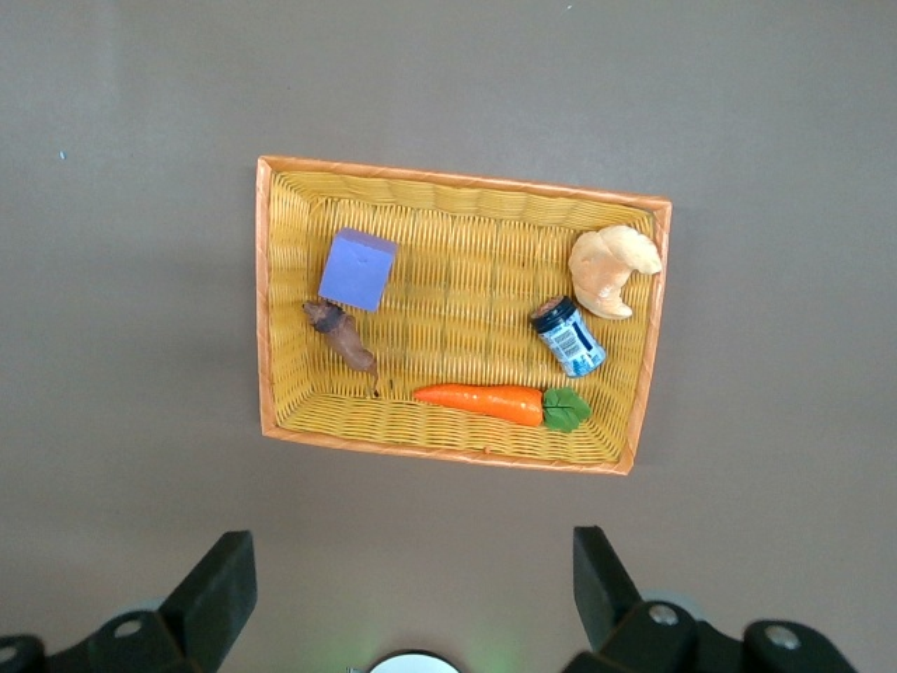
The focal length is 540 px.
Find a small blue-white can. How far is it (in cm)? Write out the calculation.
Pixel: (558, 323)
Endpoints: (547, 303), (590, 372)
Apparent span = sqrt((590 - 547)^2 + (372 - 303)^2) = 81 px
True span: about 8.4 cm
Distance from the camera = focal length * true span / apparent span = 540 * 8.4 / 81 = 56.0 cm
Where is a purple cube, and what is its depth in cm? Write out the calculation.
Pixel: (359, 262)
Endpoints: (328, 259), (385, 278)
Apparent span = sqrt((385 - 328)^2 + (278 - 259)^2) = 60 px
True span: about 5.7 cm
Distance from the camera = focal length * true span / apparent span = 540 * 5.7 / 60 = 51.3 cm
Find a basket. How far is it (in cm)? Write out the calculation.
Pixel: (484, 241)
Endpoints: (258, 297), (656, 338)
Apparent span = sqrt((656 - 258)^2 + (338 - 297)^2) = 400 px
True span: about 39.3 cm
Distance from the camera = focal length * true span / apparent span = 540 * 39.3 / 400 = 53.1 cm
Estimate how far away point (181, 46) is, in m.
0.545
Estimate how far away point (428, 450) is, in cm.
56.0
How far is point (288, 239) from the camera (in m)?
0.541
